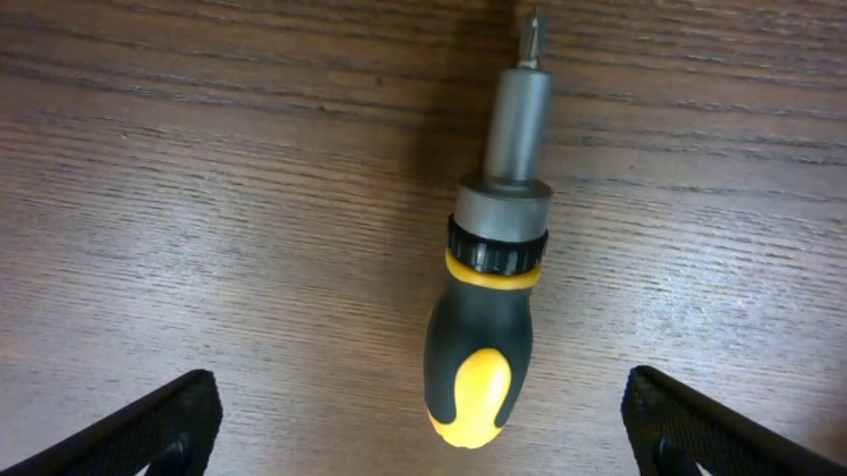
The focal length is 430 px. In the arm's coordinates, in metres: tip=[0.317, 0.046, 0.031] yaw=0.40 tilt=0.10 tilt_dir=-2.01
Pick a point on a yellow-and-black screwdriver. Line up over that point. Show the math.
Yellow-and-black screwdriver: at (478, 351)
Where the gripper would land: (427, 322)
Gap right in the picture: about 0.013 m
Gap up in the picture: about -0.001 m
Picture right, in the arm's axes = (cos(yaw), sin(yaw)) = (cos(0.40), sin(0.40)) = (0.921, 0.389)
Picture up, in the arm's axes = (-sin(yaw), cos(yaw)) = (-0.389, 0.921)
Move = gap right * picture right + gap up * picture up = 0.013 * (0.921, 0.389) + (-0.001) * (-0.389, 0.921) = (0.012, 0.004) m
Goal = tip + move = (0.317, 0.046) + (0.012, 0.004) = (0.329, 0.050) m
Distance to move = sqrt(0.012^2 + 0.004^2) = 0.013 m
Already lined up (within 0.02 m)? 0.013 < 0.02, so yes
